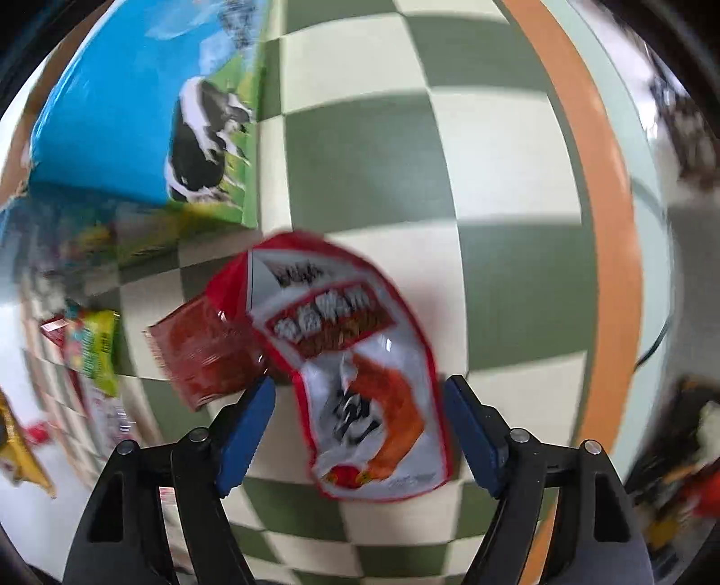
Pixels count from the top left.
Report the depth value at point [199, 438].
Close to 7.7cm.

